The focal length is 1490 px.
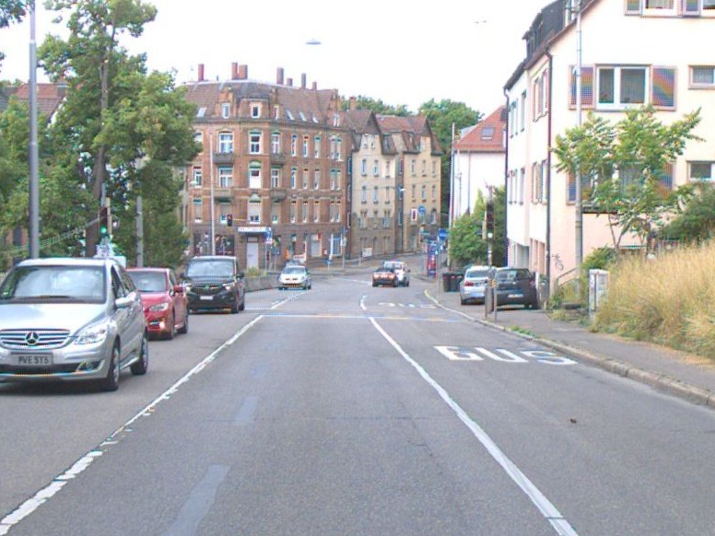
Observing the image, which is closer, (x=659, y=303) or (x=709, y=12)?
(x=659, y=303)

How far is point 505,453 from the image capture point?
1221cm

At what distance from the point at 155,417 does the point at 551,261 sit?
34576mm

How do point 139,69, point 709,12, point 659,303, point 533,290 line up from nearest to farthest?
point 659,303 < point 709,12 < point 533,290 < point 139,69

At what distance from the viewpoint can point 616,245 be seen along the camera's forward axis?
136 feet

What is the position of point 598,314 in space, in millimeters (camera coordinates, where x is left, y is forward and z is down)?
(-6009, 36966, 1105)

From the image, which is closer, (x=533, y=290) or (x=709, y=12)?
(x=709, y=12)

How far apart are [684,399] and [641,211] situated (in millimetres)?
30454

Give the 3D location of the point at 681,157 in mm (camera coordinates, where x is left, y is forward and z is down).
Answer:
(-10536, 48188, -3445)

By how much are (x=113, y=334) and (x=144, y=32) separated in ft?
148

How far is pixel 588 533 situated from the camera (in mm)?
8748

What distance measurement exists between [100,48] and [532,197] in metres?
18.7

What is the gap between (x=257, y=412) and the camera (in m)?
15.3

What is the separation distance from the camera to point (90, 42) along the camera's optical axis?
2419 inches

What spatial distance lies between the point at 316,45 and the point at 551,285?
37.7 ft

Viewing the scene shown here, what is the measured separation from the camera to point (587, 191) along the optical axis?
4250 cm

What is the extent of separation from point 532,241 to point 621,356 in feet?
109

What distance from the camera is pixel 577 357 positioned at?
26.4 metres

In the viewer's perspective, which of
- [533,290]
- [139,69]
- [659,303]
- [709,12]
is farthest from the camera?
[139,69]

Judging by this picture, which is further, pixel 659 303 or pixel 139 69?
pixel 139 69

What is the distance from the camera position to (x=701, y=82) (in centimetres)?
4812

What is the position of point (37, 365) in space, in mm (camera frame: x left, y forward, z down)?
(3925, 18332, 1140)

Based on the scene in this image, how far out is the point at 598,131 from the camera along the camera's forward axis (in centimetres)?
4194
